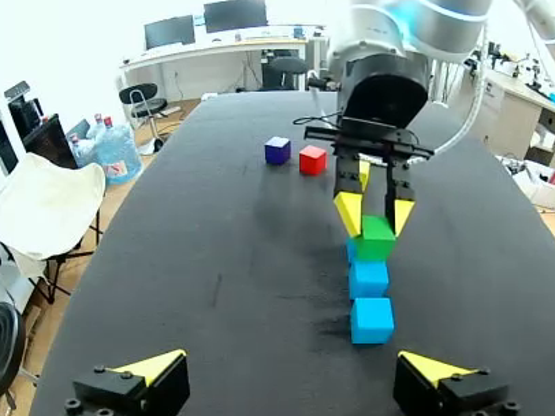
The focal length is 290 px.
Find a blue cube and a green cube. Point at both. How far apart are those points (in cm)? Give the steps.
Blue cube: at (373, 312), depth ≈ 22.7 cm
Green cube: at (376, 241), depth ≈ 24.2 cm
Gap across the image ≈ 5.9 cm
Depth gap = 24.2 - 22.7 = 1.5 cm
Distance = sqrt(gap across the image^2 + depth gap^2) = sqrt(5.9^2 + 1.5^2) = 6.1 cm
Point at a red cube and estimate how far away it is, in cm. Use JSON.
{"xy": [312, 156], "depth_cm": 39.1}
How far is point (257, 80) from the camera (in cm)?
275.6
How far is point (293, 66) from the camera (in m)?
1.858
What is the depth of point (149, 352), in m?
0.233
